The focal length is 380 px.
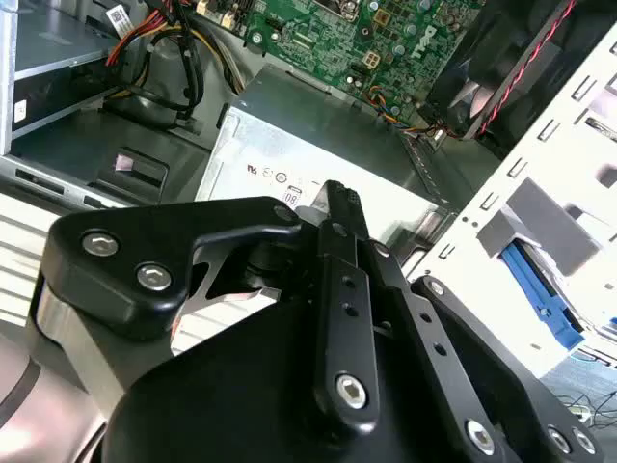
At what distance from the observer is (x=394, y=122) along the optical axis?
0.958 ft

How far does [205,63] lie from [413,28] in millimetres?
172

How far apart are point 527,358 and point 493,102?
0.464 metres

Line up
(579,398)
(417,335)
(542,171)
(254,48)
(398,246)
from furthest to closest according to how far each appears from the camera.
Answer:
1. (579,398)
2. (542,171)
3. (254,48)
4. (398,246)
5. (417,335)

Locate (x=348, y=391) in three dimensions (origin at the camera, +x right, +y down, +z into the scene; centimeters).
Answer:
(0.7, 2.6, 6.2)

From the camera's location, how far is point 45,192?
219 mm

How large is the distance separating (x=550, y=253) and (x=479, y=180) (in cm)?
11.4

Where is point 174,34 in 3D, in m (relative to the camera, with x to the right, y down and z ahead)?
(-0.105, -0.154, 0.299)

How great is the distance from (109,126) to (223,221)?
281 millimetres

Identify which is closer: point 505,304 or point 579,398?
point 505,304

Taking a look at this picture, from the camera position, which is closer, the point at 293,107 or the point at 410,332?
the point at 410,332

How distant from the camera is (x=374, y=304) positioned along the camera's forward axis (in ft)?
0.340

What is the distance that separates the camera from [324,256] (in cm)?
10.0

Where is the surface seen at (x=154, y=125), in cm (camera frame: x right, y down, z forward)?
(-14.1, -9.6, 35.2)

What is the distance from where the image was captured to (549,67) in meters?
0.180

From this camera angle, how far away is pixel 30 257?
359mm

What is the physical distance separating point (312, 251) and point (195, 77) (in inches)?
10.80

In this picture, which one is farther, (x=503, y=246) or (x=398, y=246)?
(x=503, y=246)

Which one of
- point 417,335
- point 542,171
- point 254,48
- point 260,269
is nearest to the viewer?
point 417,335

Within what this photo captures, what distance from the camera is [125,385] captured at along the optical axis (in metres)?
0.062

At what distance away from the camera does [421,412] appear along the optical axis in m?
0.070

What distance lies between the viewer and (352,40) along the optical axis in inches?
12.01
